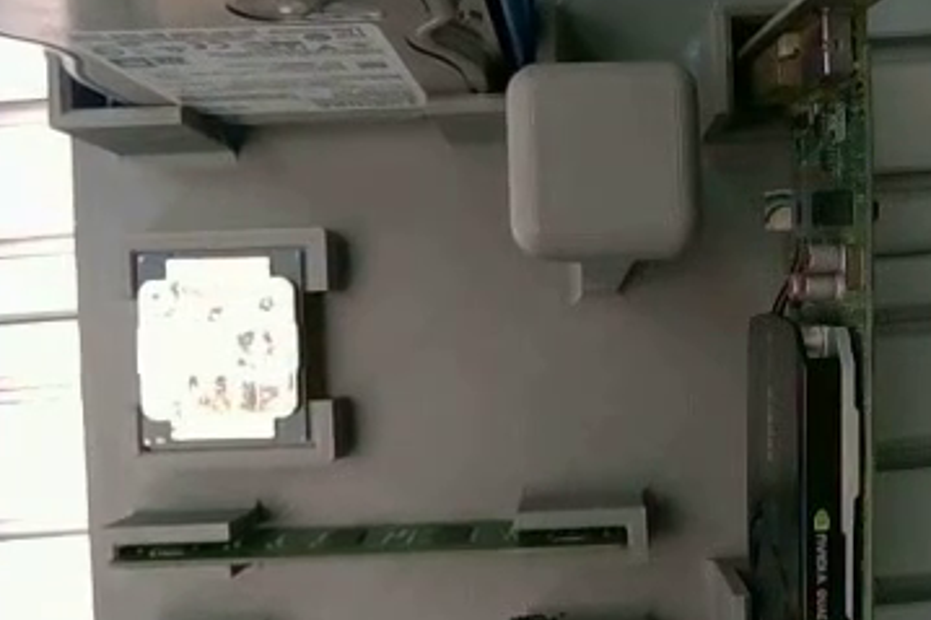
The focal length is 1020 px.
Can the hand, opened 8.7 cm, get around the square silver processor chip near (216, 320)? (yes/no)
Yes.
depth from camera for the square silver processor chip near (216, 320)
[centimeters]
27.8 cm.
